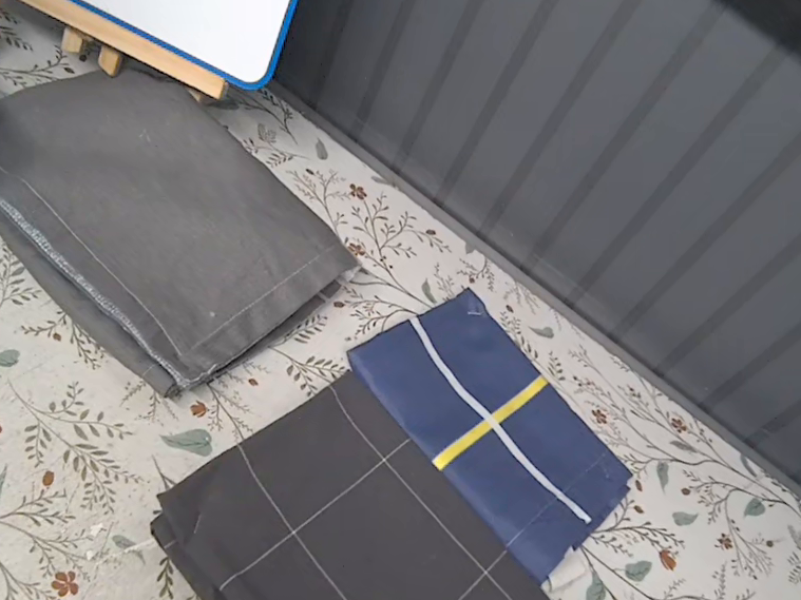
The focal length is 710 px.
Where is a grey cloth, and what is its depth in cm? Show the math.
Location: (164, 238)
Edges: (19, 91), (265, 337)
Size in pixels = √((265 − 19)² + (337 − 91)²) = 348 px
Actual size ≈ 25.9 cm
Depth = focal length × actual size / size in pixels = 710 × 25.9 / 348 = 52.8 cm
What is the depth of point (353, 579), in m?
0.440
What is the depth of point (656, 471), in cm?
62.5
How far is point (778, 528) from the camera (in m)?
0.641
